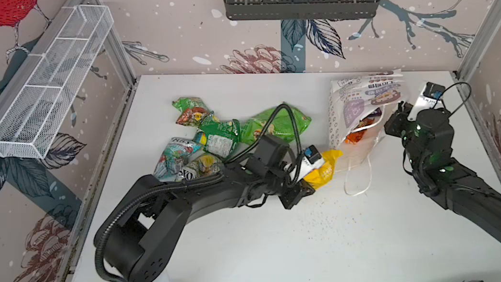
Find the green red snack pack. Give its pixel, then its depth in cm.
(192, 110), 105.6 cm
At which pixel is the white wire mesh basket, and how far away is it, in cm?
(24, 131), 70.0 cm
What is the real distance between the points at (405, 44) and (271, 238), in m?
0.768
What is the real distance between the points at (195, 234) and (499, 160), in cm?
91.7
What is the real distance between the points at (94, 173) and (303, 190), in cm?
65.9
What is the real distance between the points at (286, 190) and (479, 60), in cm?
84.8
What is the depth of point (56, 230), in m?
0.874
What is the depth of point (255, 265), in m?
0.836
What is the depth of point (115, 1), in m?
1.044
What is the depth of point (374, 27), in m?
1.137
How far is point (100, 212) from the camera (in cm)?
92.4
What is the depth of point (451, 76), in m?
1.239
